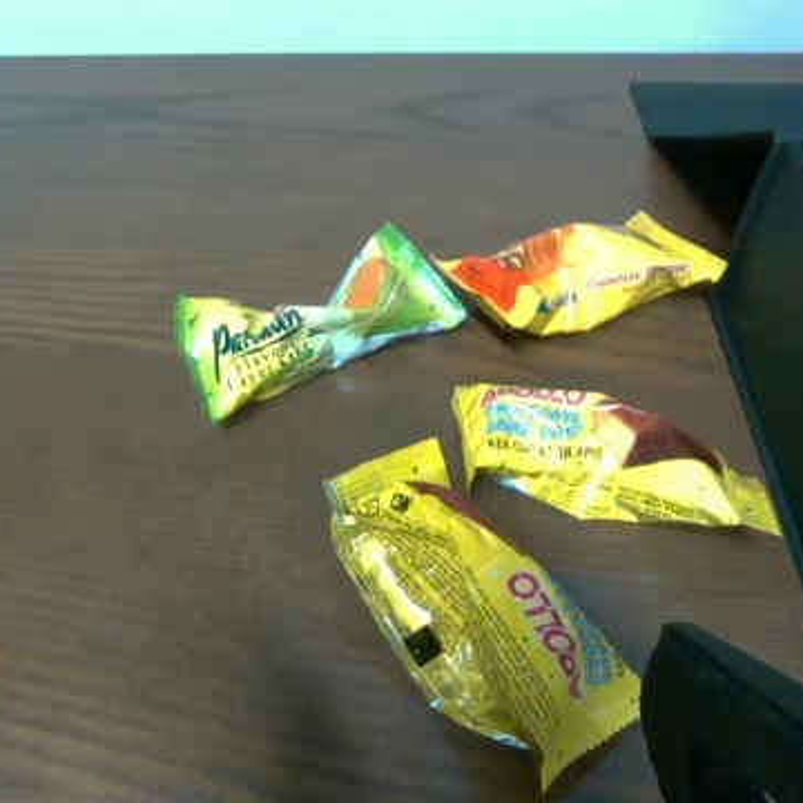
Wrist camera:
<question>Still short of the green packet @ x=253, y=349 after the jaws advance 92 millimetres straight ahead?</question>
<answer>Yes.</answer>
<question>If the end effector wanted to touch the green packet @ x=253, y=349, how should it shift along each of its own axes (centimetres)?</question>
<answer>The fingertips will meet the green packet @ x=253, y=349 after a gripper-frame move of 2.1 centimetres left, 3.7 centimetres down and 20.2 centimetres forward.</answer>
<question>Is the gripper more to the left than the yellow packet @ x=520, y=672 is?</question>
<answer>Yes.</answer>
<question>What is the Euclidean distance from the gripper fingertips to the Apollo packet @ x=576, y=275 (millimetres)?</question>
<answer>Looks like 261 millimetres.</answer>
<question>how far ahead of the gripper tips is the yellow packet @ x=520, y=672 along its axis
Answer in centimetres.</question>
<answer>The yellow packet @ x=520, y=672: 7.5 centimetres.</answer>
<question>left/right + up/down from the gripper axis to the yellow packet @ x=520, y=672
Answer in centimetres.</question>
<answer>The in-plane displacement from the gripper axis to the yellow packet @ x=520, y=672 amounts to 6.0 centimetres right and 8.2 centimetres down.</answer>
